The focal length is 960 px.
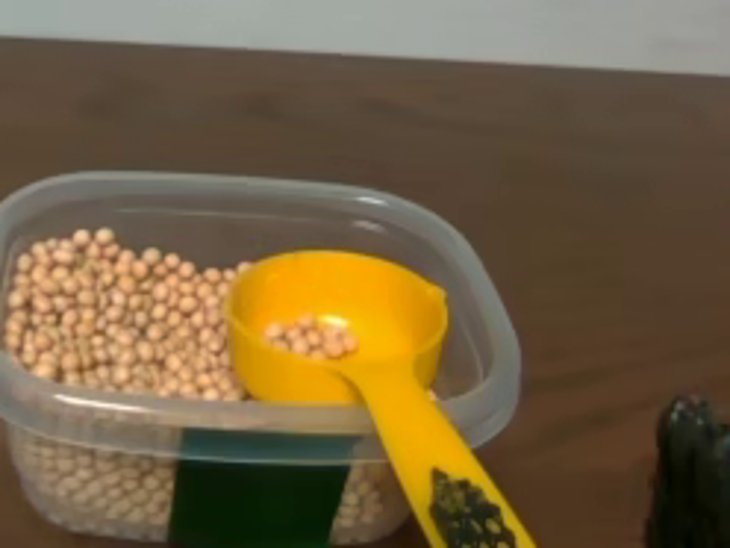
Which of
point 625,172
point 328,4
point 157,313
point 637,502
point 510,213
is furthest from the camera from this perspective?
point 328,4

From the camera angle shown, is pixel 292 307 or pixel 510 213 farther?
pixel 510 213

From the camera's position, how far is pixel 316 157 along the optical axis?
51.2 centimetres

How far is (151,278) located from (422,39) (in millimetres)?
374

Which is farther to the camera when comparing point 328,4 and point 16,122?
point 328,4

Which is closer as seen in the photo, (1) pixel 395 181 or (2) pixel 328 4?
(1) pixel 395 181

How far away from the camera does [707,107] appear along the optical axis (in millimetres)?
655

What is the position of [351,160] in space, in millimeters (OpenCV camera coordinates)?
(-9, -60, 515)

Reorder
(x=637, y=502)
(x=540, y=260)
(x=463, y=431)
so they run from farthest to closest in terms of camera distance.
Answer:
(x=540, y=260) → (x=637, y=502) → (x=463, y=431)

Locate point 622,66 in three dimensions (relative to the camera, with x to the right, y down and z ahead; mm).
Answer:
(166, -140, 683)

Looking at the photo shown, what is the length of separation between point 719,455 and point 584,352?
13.06 inches

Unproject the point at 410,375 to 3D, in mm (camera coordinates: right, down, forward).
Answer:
(10, 26, 259)

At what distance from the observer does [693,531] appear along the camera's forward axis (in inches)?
3.65

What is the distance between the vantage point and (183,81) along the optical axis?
56.0cm

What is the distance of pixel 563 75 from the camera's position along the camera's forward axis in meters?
0.665

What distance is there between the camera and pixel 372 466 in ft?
0.888

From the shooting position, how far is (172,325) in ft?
0.981

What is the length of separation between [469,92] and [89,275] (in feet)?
1.200

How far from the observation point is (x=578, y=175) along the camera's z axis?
549 millimetres

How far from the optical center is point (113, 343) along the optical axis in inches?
11.34

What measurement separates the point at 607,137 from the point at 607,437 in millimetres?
263

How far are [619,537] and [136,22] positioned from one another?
1.345 ft

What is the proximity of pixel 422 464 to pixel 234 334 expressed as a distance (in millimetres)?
73
